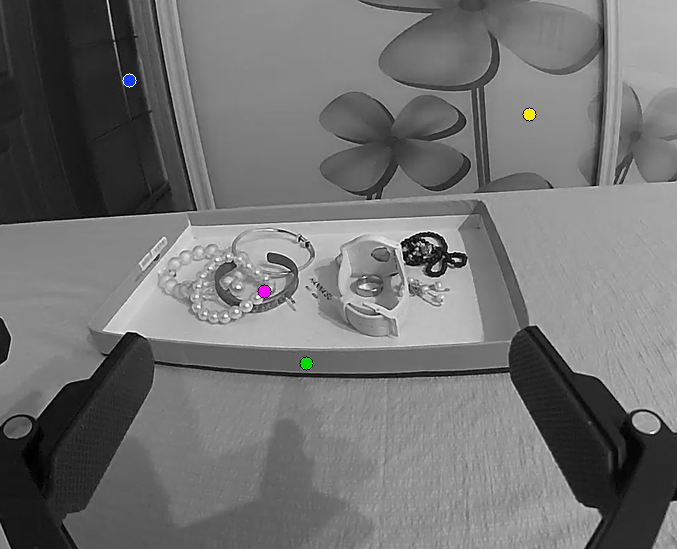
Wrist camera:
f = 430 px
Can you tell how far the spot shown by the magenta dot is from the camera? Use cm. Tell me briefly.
Looks like 31.6 cm.
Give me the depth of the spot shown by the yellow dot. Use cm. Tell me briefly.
It's 70.2 cm away.
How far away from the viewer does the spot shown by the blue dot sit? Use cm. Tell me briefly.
216.0 cm, roughly.
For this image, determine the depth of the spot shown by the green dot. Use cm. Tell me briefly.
Somewhere near 25.4 cm.
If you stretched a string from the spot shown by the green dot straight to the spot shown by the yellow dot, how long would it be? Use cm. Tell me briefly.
Around 67.6 cm.
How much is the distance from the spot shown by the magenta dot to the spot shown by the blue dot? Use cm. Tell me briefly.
Roughly 247.9 cm in a straight line.
